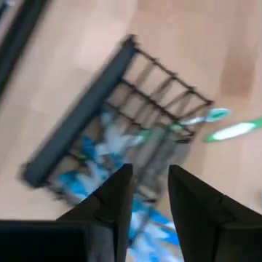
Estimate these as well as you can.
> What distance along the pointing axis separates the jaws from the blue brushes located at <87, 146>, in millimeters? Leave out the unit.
139
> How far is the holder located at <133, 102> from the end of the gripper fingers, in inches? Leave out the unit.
7.1
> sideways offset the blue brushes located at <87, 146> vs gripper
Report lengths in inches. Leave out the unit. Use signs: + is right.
-2.1
